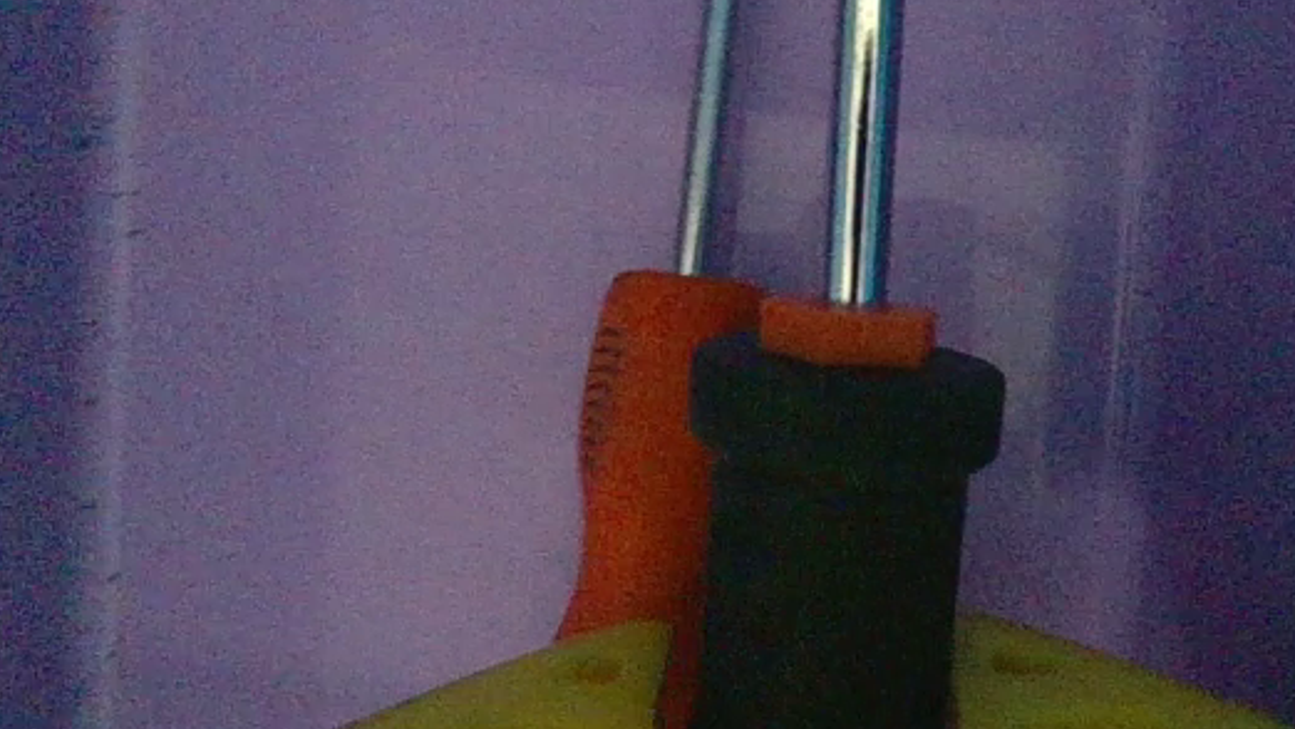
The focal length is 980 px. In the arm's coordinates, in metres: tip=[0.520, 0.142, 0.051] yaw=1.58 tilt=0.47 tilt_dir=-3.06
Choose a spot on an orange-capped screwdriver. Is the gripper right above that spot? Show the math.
Orange-capped screwdriver: at (837, 516)
Spot straight below the gripper: (804, 663)
Gap right in the picture ≈ 0.003 m
Gap up in the picture ≈ 0.019 m
Picture right, in the arm's axes = (cos(yaw), sin(yaw)) = (cos(1.58), sin(1.58)) = (-0.009, 1.000)
Picture up, in the arm's axes = (-sin(yaw), cos(yaw)) = (-1.000, -0.009)
Move = gap right × picture right + gap up × picture up = 0.003 × (-0.009, 1.000) + 0.019 × (-1.000, -0.009) = (-0.019, 0.003) m
New position = tip + move = (0.520, 0.142) + (-0.019, 0.003) = (0.501, 0.145) m
Distance to move = √((-0.019)² + 0.003²) = 0.019 m
Lined up (within 0.02 m)? 0.019 < 0.02, so yes
